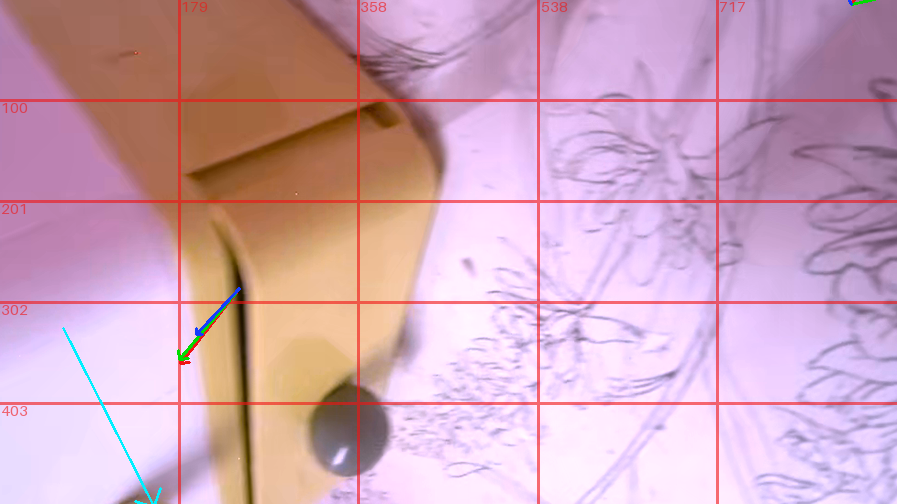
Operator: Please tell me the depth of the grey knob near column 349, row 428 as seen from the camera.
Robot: ~20.6 centimeters
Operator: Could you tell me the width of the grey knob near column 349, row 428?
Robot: ~2.8 centimeters
